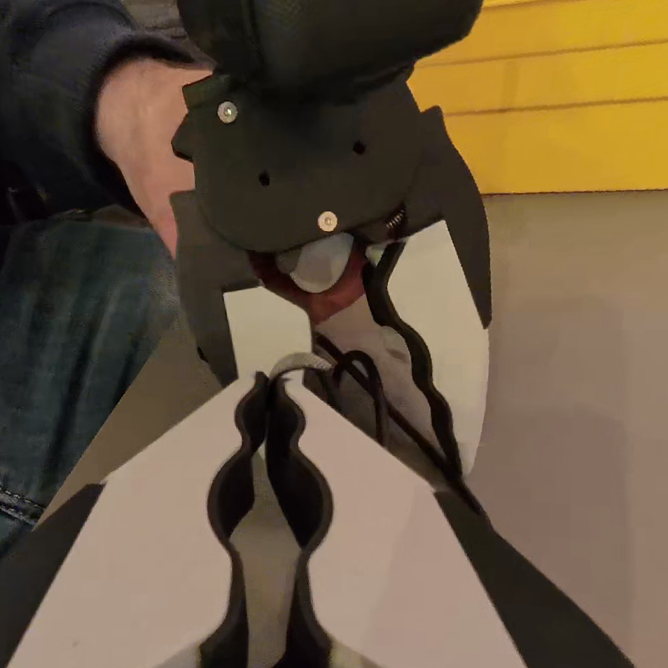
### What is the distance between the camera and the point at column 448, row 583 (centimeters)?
7.5 cm

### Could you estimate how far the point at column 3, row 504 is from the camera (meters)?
0.257 m

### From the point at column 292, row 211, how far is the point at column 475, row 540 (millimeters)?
125 mm

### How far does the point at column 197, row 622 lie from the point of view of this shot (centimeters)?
6.4 cm

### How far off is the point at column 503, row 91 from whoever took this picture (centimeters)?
34.0 cm

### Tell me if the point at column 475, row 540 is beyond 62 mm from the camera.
yep

